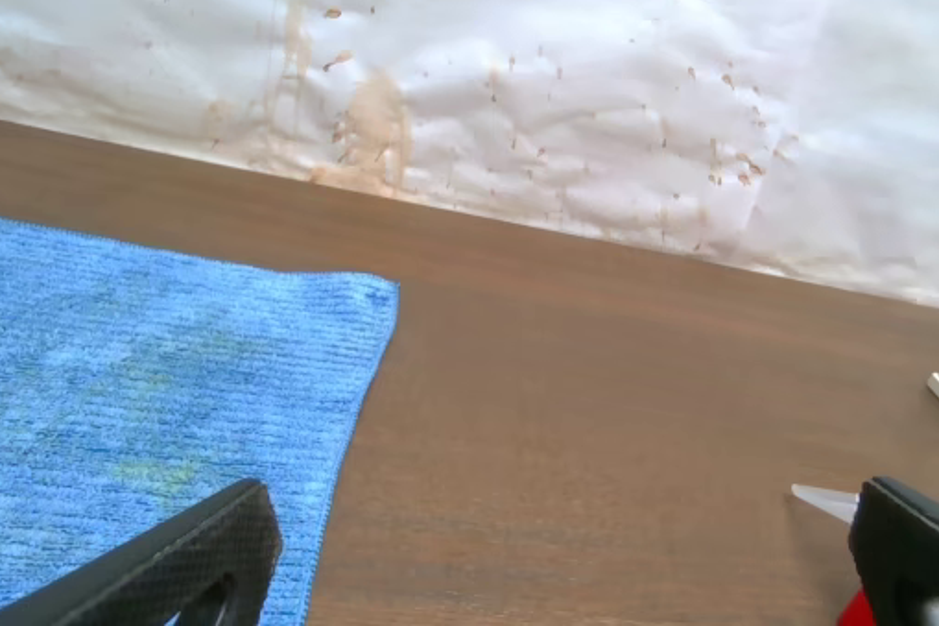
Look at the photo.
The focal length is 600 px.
Hey, is the square blue woven cloth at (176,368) within 14 cm of your fingertips right now? (yes/no)
Answer:
No.
